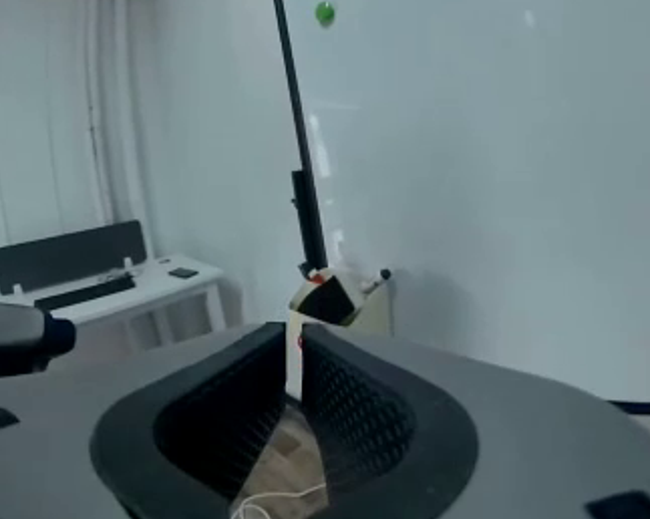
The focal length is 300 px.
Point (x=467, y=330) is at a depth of 15 inches.
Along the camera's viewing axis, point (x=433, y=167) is 13 inches out.
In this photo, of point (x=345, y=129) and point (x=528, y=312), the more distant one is point (x=345, y=129).
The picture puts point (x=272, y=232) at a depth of 46 inches.
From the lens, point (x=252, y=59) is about 37 inches away.
